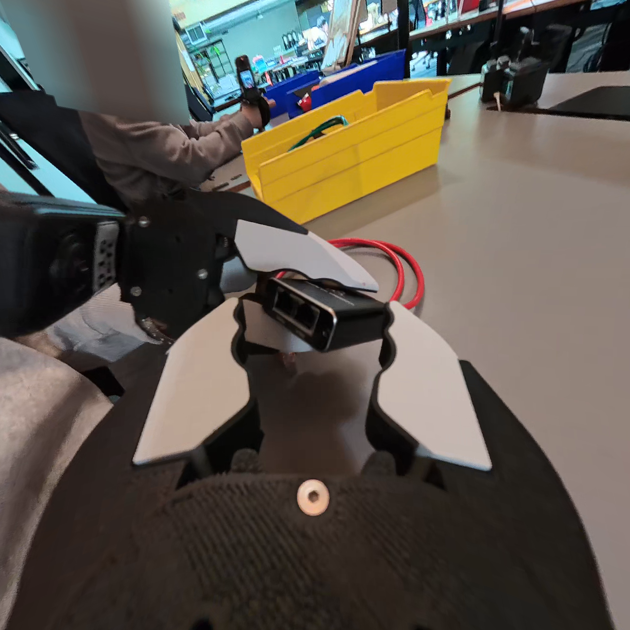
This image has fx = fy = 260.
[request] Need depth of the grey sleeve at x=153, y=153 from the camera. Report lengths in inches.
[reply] I'd estimate 31.6 in.
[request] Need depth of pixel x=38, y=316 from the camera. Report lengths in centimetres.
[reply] I'd say 8.6 cm.
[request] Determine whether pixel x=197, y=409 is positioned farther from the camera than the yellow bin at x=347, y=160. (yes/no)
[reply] no
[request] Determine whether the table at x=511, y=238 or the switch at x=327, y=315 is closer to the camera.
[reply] The switch is closer.
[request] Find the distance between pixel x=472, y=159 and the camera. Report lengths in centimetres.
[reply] Estimated at 40.0 cm.
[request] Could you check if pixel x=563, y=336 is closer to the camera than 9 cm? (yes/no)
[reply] no
